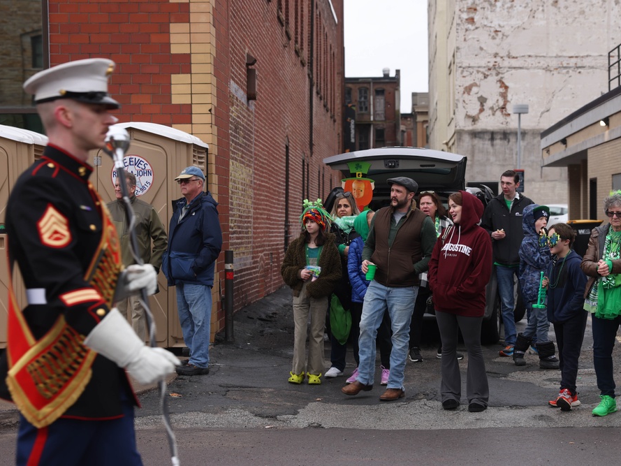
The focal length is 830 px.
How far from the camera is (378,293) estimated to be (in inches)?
286

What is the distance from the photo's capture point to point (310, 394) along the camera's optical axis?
746 cm

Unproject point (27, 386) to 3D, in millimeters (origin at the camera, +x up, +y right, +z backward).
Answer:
(-491, -904, -2662)

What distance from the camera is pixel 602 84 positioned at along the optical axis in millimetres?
38024

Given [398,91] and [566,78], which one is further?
[398,91]

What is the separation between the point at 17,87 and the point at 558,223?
6.48 m

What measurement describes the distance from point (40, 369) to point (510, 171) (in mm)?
7916

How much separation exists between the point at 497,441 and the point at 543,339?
3.33m

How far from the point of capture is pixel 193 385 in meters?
7.58

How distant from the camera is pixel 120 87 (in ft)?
32.0

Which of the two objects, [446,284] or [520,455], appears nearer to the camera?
[520,455]

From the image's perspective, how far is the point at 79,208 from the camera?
2.70 m

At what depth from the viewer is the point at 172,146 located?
29.2 ft

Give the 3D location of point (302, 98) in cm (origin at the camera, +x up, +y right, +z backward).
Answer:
(350, -20, -2163)

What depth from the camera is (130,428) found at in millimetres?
2910

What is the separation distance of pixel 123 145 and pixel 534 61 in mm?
37687

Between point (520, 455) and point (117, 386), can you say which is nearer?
point (117, 386)

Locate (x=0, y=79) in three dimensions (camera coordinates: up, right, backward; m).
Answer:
(1.83, -3.69, -9.91)

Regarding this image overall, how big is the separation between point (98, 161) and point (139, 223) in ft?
3.97

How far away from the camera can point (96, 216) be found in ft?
9.13

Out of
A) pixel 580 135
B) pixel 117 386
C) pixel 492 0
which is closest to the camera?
pixel 117 386

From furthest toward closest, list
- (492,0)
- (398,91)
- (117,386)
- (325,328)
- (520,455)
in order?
(398,91), (492,0), (325,328), (520,455), (117,386)

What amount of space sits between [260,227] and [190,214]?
21.5 feet
